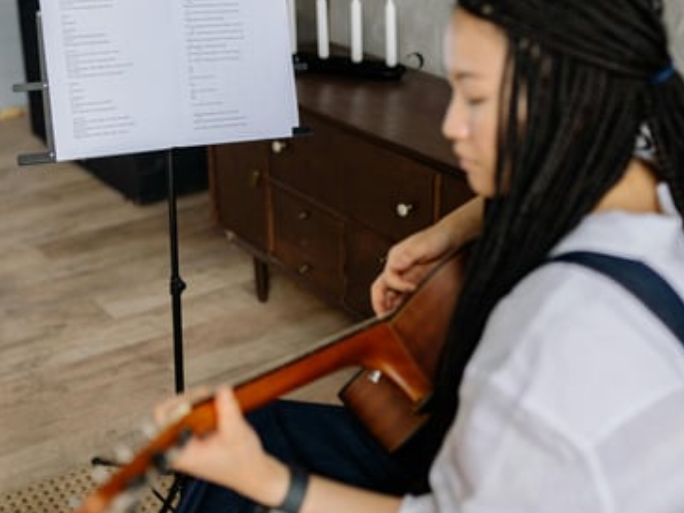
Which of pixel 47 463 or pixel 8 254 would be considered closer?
pixel 47 463

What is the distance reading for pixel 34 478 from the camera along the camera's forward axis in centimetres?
223

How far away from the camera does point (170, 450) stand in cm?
98

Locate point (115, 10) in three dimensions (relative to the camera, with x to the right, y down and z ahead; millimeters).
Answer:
(-365, -397, 1711)

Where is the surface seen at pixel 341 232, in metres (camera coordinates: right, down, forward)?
(0.00, -0.06, 2.55)

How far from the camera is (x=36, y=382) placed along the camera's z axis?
8.41 ft

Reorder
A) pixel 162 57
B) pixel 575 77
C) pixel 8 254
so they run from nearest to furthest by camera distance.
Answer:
pixel 575 77
pixel 162 57
pixel 8 254

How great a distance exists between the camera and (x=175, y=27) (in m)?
1.76

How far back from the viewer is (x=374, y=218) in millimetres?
2414

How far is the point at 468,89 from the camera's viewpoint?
1.04 metres

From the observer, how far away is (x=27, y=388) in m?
2.54

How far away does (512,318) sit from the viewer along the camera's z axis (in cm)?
98

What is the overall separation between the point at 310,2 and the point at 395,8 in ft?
1.46

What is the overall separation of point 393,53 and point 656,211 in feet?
5.28

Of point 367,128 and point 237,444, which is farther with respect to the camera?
point 367,128

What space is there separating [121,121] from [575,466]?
1079 millimetres

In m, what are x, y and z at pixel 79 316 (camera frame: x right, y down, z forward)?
(-0.71, 0.16, 2.87)

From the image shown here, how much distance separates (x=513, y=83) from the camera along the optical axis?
3.33 feet

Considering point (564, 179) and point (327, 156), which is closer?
point (564, 179)

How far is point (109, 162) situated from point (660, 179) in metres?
2.82

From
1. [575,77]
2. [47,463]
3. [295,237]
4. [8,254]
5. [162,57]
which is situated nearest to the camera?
[575,77]

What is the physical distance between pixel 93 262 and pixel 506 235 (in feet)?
7.48

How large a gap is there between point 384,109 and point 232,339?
736 mm
